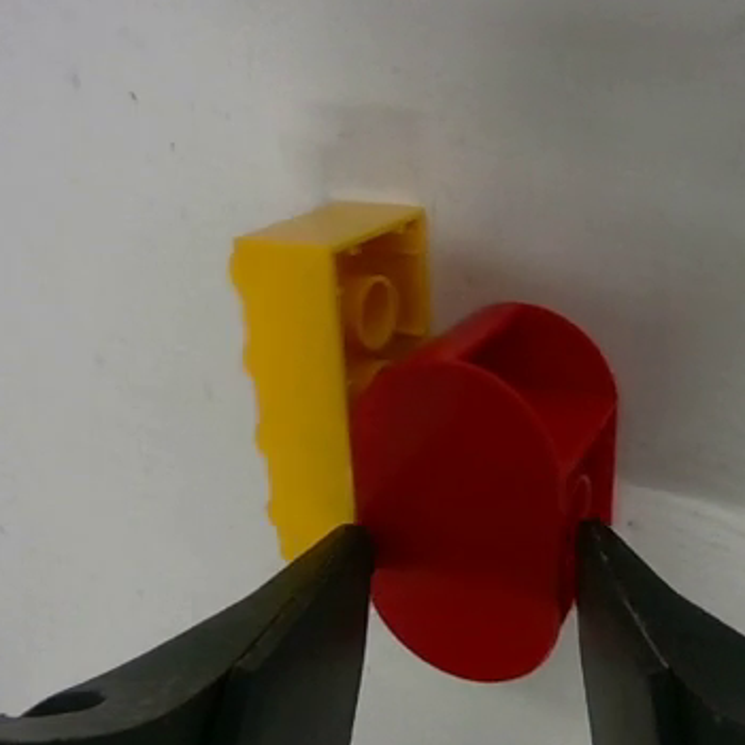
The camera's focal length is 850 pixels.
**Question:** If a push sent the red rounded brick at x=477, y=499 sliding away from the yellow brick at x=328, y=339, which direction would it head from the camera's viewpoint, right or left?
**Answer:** right

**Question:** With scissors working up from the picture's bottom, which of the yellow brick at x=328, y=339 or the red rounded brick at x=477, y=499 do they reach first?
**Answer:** the red rounded brick

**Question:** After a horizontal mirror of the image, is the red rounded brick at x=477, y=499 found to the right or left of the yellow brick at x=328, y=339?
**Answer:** left

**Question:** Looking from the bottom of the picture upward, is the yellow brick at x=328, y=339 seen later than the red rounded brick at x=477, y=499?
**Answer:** yes

